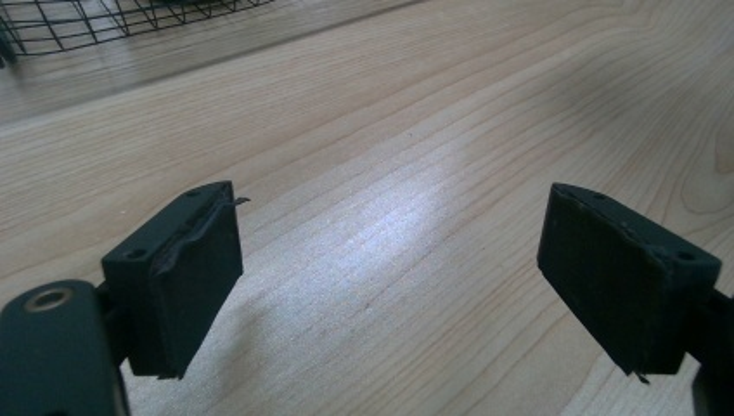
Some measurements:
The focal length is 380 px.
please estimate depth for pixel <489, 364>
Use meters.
It's roughly 0.127m from the lens.
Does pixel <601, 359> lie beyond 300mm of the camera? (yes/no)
No.
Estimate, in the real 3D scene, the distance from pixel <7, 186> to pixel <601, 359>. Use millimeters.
It comes to 221mm.
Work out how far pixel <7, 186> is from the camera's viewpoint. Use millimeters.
Looks like 132mm.
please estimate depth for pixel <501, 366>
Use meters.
Around 0.128m.
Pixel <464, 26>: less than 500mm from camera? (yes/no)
Yes.
